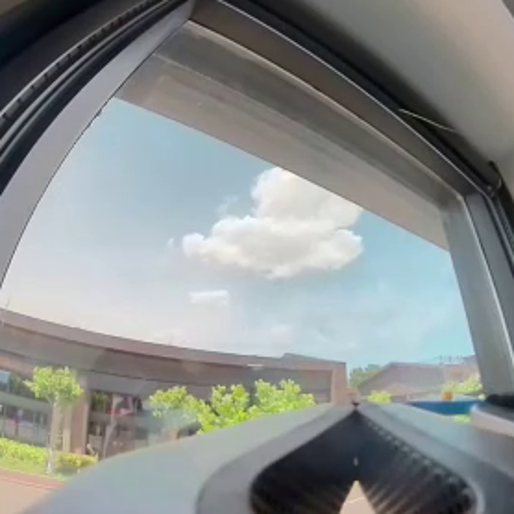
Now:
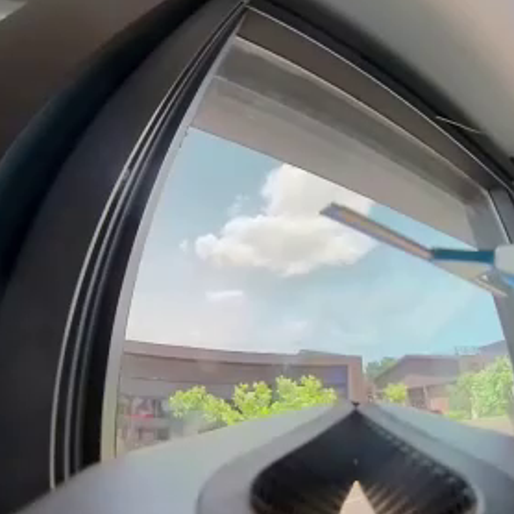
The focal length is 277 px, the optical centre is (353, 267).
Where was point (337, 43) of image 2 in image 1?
[295, 31]
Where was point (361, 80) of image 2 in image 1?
[323, 71]
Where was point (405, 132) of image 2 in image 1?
[375, 130]
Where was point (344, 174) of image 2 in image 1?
[312, 171]
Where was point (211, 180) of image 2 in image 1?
[154, 168]
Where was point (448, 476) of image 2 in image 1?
on the gripper
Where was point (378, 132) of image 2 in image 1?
[345, 129]
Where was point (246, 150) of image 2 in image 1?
[196, 140]
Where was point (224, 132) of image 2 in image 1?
[175, 120]
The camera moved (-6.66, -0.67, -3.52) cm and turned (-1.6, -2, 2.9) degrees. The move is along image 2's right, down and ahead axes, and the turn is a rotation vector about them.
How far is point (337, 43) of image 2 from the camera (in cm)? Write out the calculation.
Same point in image 1: (295, 31)
Lens distortion: too large to triangulate
Depth ≈ 36.3 cm
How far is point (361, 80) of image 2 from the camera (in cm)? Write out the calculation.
Same point in image 1: (323, 71)
Lens distortion: too large to triangulate
Depth ≈ 43.3 cm
